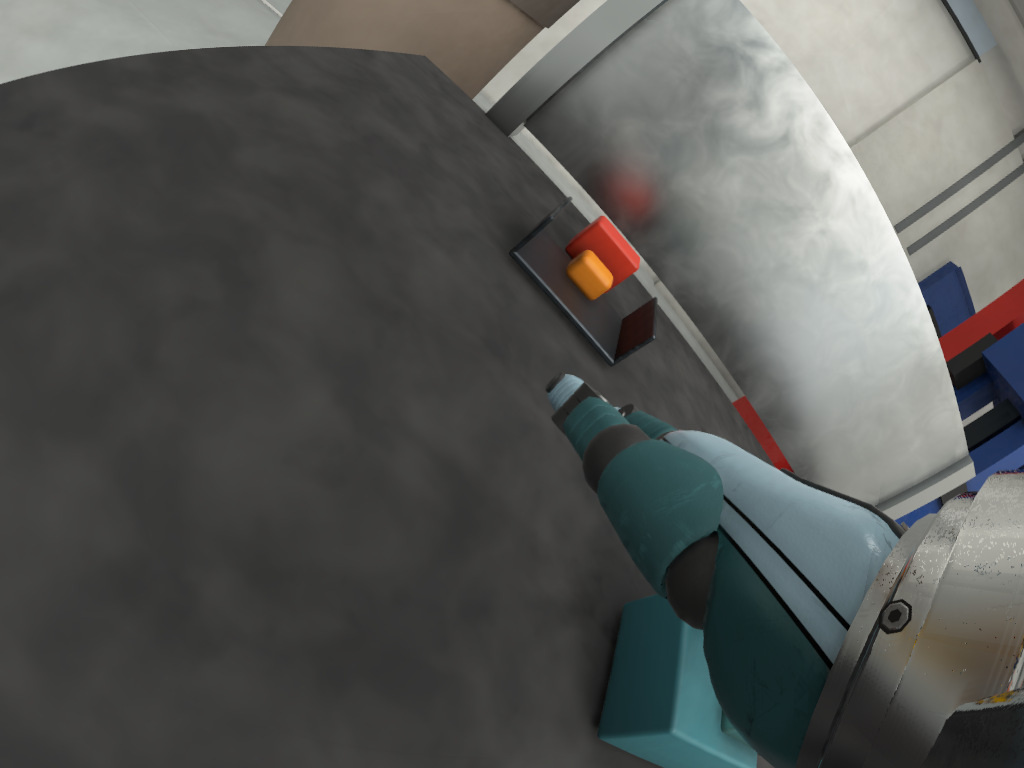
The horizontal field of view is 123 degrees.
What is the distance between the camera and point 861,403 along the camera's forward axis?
1.858ft

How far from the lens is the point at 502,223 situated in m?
0.373

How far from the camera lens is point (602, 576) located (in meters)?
0.243

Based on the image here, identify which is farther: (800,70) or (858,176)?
(800,70)

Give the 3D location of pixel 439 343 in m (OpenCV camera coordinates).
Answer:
(-0.038, -0.021, 0.244)

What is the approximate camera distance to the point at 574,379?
146 millimetres

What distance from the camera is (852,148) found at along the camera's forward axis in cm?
284.4

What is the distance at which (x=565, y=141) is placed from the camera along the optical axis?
0.514m

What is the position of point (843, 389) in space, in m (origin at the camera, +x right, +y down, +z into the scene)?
(0.474, 0.008, 0.566)

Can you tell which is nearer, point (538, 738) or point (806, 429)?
point (538, 738)

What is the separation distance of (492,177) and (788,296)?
0.397 metres

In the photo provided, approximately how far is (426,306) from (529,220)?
20.7 cm

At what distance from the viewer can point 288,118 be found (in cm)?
24.4

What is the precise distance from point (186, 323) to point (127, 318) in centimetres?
2.4

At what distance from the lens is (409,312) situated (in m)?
0.239

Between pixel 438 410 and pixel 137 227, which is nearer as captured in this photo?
pixel 137 227

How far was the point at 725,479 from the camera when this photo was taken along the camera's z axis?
3.23 inches

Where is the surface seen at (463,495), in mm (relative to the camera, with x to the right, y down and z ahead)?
(-21, 49, 205)

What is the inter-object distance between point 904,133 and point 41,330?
467.3 cm

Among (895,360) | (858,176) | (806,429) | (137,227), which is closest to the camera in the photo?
(137,227)

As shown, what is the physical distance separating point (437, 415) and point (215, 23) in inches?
104.20

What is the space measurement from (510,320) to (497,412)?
0.079 m

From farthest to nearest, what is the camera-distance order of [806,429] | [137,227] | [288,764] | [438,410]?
[806,429]
[438,410]
[137,227]
[288,764]
